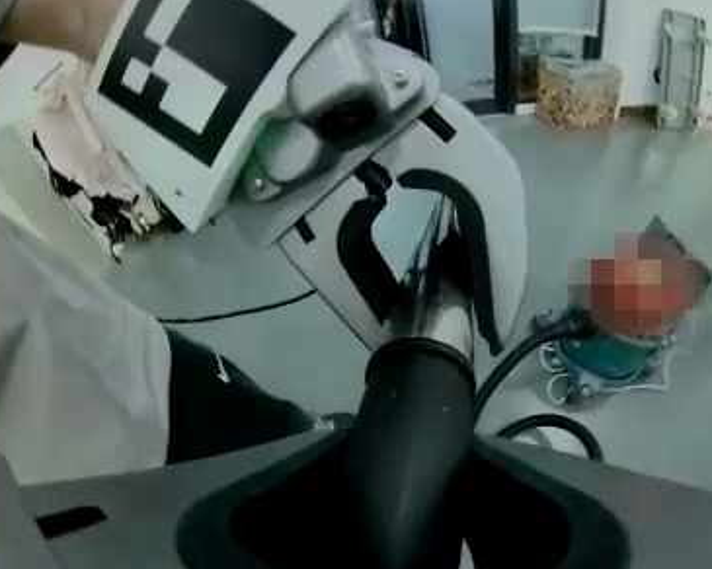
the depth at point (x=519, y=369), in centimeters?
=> Roughly 89.8 centimeters.
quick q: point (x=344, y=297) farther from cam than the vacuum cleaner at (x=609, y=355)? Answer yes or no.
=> no
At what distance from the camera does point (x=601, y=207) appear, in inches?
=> Roughly 50.1 inches.
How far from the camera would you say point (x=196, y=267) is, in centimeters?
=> Estimated at 186.6 centimeters.
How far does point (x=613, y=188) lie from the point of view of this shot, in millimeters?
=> 1351 millimeters.
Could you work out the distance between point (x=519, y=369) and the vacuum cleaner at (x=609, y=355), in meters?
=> Roughly 0.318 meters in a straight line.
